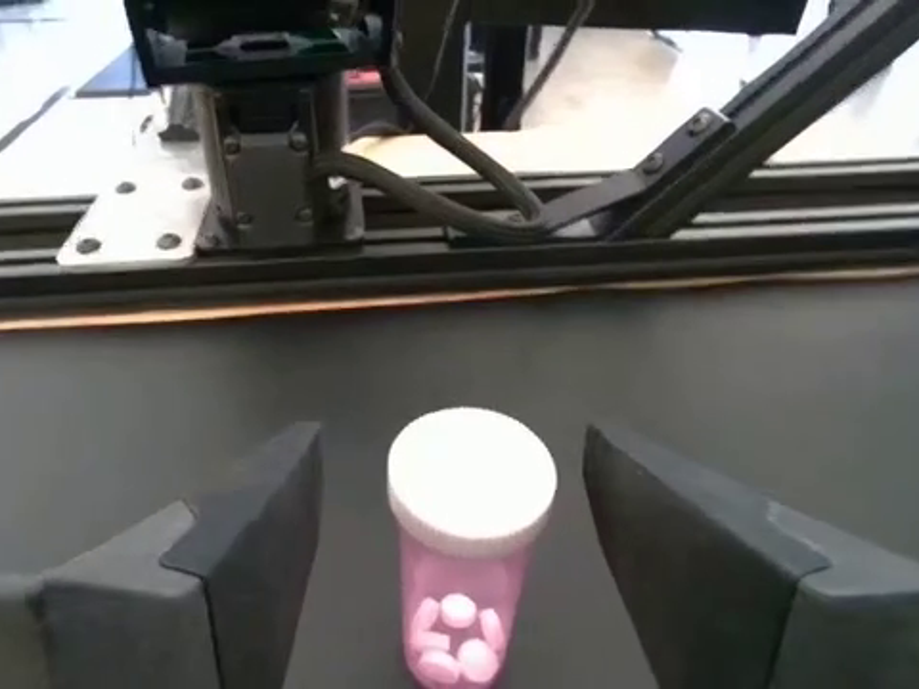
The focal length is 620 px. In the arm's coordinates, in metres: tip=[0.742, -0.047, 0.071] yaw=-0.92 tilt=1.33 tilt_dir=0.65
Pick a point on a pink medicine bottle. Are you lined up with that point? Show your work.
Pink medicine bottle: pixel (470, 544)
Where the gripper would land if lowered vertically: (449, 458)
Error right in the image ≈ 0.001 m
Error up in the image ≈ -0.021 m
Image right, in the arm's axes = (cos(yaw), sin(yaw)) = (cos(-0.92), sin(-0.92)) = (0.606, -0.796)
Image up, in the arm's axes = (-sin(yaw), cos(yaw)) = (0.796, 0.606)
Move = error right × image right + error up × image up = 0.001 × (0.606, -0.796) + (-0.021) × (0.796, 0.606) = (-0.016, -0.014) m
New position = tip + move = (0.742, -0.047) + (-0.016, -0.014) = (0.726, -0.061) m
Length of the move = √((-0.016)² + (-0.014)²) = 0.021 m
Lined up (within 0.02 m)? 0.021 ≥ 0.02, so no
